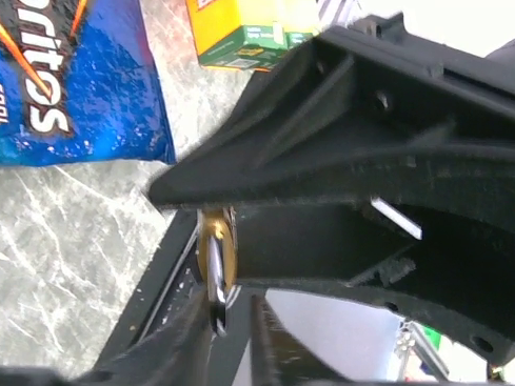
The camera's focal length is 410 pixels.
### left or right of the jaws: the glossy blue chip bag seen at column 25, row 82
left

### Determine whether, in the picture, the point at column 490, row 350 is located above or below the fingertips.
below

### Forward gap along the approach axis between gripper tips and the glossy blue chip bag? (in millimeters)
181 mm

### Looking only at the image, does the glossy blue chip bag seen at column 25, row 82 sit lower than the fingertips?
no

